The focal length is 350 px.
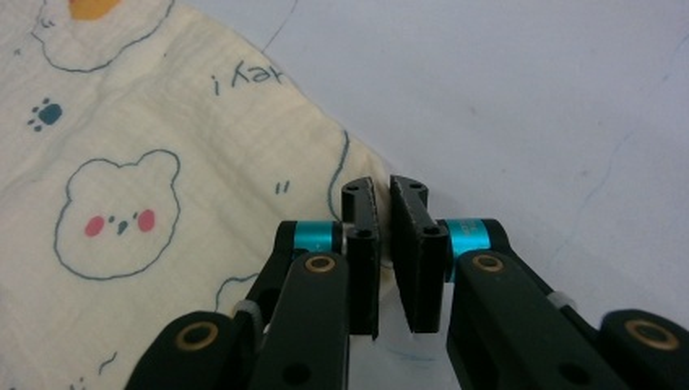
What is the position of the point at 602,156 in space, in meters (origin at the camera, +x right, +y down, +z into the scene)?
(0.080, -0.012, 0.109)

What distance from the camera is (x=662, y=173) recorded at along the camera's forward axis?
0.342ft

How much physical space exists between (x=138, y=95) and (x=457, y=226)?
5.68 inches

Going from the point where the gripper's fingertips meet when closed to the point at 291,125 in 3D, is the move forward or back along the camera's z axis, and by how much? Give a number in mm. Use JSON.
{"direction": "forward", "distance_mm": 21}

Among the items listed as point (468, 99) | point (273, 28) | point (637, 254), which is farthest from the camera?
point (273, 28)

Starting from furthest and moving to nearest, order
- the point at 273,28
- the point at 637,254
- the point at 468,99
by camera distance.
the point at 273,28 → the point at 468,99 → the point at 637,254

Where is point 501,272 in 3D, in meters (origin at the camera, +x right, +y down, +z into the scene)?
(0.030, 0.015, 0.067)

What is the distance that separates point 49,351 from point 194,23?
0.14 m

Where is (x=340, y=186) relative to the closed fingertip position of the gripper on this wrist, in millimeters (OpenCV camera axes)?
(-10, -10, 10)

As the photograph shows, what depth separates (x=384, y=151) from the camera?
123mm

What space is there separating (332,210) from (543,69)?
3.44 inches

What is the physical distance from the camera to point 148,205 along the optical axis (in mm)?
135

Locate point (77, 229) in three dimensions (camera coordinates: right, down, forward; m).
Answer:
(-0.105, 0.014, 0.138)

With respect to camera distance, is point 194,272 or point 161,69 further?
point 161,69

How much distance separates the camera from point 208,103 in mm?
144

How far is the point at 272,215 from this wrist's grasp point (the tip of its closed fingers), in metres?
0.04

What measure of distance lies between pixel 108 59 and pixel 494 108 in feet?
0.56

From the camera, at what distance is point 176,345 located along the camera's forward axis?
5.3cm

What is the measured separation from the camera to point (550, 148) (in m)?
0.11

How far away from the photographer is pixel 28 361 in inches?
4.97

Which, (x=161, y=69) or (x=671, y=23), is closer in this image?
(x=671, y=23)

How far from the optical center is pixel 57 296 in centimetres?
13.1

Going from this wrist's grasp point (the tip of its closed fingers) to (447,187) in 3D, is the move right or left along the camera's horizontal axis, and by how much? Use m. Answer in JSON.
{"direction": "right", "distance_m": 0.025}

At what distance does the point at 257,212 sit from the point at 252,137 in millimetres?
30

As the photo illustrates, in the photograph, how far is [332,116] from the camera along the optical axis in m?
0.13

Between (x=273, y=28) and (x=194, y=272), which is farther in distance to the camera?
(x=273, y=28)
